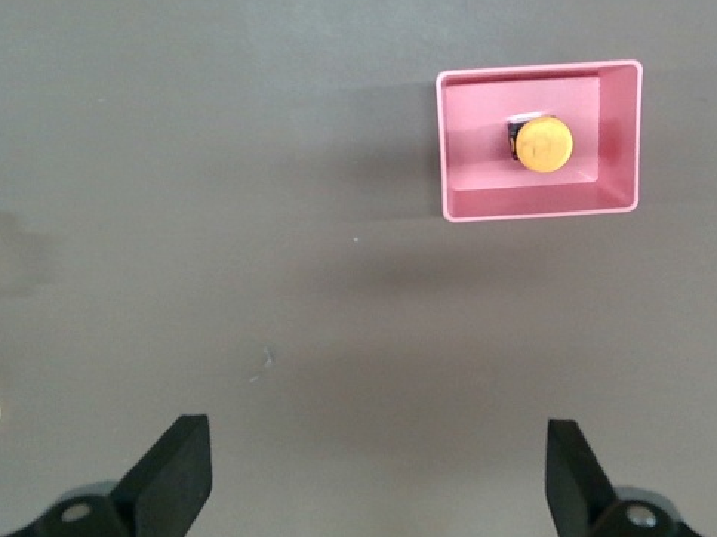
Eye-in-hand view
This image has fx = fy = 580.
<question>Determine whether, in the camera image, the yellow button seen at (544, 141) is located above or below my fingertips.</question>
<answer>above</answer>
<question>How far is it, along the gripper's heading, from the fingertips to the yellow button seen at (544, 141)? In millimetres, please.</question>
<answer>244mm</answer>
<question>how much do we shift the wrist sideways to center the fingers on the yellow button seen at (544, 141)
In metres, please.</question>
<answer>0.098m right</answer>
